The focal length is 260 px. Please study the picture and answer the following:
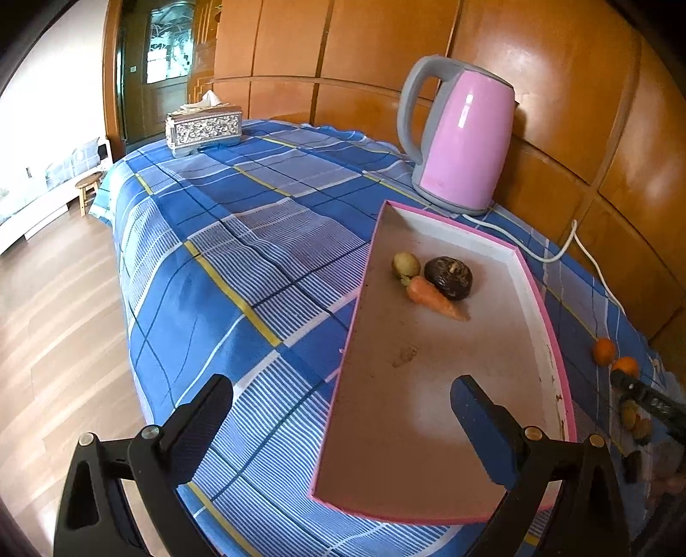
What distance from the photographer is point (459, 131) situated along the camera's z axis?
11.34 inches

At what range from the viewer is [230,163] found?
1.310 ft

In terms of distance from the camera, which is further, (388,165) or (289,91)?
(289,91)

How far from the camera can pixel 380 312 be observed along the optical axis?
0.20 meters

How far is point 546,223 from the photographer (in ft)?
1.33

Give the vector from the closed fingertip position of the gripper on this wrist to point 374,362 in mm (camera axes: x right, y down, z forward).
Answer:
(23, 8, 43)

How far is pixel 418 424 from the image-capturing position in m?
0.15

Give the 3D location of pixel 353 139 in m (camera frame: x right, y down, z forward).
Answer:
(0.032, -0.409, 0.588)

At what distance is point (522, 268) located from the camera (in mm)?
253

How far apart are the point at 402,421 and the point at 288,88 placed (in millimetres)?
920

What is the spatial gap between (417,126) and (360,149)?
14.7 cm

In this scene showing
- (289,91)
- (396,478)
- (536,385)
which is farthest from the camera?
(289,91)

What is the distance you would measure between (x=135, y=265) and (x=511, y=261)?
455mm

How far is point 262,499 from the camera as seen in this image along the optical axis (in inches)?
4.90

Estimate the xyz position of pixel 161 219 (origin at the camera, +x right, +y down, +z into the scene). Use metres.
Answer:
(-0.220, -0.098, 0.260)

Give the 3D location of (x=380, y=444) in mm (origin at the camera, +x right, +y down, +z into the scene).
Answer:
(23, 85, 136)

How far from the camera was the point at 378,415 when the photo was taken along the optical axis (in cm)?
14.9

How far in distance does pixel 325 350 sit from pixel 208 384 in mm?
95

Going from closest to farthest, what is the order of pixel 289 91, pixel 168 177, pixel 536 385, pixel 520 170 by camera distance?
1. pixel 536 385
2. pixel 168 177
3. pixel 520 170
4. pixel 289 91

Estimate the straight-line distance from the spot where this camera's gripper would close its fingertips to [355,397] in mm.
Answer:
37

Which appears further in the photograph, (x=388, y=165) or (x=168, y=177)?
(x=388, y=165)

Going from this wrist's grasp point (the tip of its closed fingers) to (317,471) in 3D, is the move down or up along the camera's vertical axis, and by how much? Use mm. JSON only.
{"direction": "down", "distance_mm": 41}

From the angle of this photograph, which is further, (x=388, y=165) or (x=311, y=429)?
(x=388, y=165)

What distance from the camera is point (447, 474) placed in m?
0.12

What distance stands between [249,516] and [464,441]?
0.484 feet

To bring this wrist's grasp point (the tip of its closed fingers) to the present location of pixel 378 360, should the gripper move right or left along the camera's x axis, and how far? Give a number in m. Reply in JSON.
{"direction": "right", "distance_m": 0.026}

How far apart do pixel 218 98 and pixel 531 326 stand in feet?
2.25
